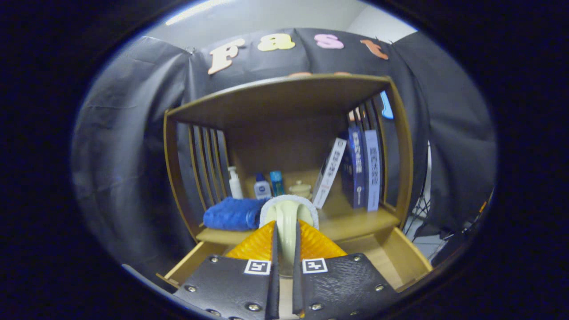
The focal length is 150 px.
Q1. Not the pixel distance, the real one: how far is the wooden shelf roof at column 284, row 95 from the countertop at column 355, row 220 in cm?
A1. Roughly 39.4 centimetres.

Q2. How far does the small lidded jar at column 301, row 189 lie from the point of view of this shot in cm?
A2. Somewhere near 50.2 centimetres.

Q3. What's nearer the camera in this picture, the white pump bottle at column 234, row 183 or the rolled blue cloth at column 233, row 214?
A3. The rolled blue cloth is closest.

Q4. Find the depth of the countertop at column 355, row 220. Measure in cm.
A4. The depth is 32.4 centimetres.

